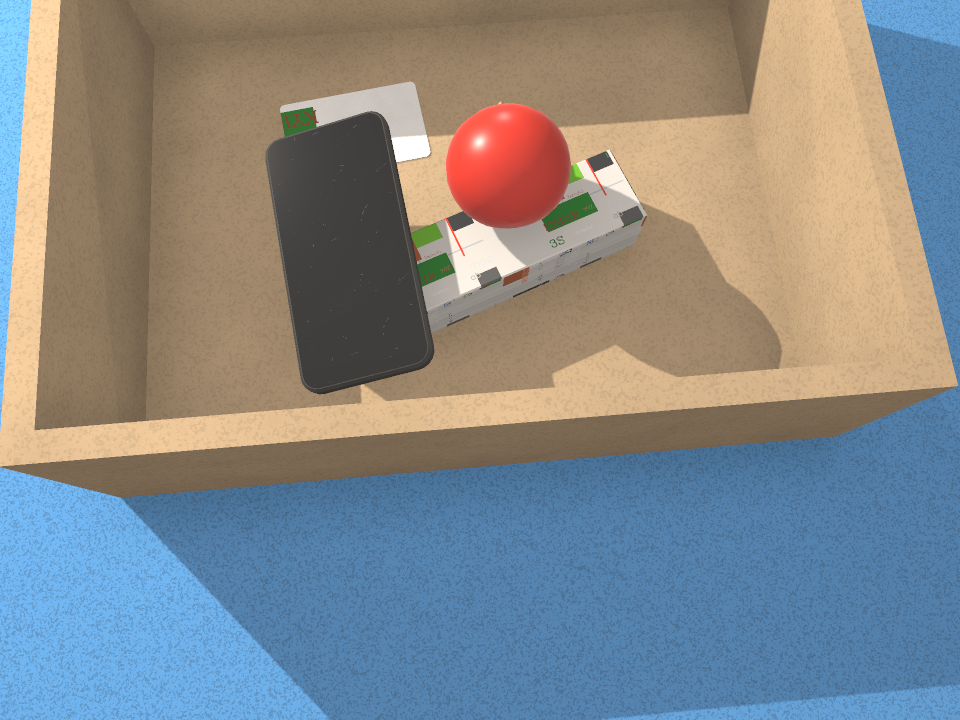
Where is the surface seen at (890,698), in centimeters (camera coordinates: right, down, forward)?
(21.3, 17.6, 42.2)

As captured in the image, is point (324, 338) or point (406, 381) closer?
point (324, 338)

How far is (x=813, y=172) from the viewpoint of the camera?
43.0cm

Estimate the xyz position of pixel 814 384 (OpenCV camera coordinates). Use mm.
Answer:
(141, 10, 343)

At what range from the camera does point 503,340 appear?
0.469 metres

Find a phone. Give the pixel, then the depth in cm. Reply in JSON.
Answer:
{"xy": [347, 255], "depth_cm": 42.2}

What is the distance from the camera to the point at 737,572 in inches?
17.26

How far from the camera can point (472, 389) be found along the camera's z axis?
46.1 centimetres

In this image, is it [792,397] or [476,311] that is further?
[476,311]

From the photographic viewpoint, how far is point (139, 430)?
1.098 feet

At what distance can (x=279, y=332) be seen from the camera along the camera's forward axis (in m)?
0.469

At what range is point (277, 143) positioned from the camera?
1.457 ft

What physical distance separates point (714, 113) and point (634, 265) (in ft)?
0.384

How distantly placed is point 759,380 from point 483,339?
0.173m

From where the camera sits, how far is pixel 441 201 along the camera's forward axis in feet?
1.615

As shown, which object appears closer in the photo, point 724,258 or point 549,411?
point 549,411

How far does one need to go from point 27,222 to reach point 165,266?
0.397 ft

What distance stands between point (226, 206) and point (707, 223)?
0.291 m
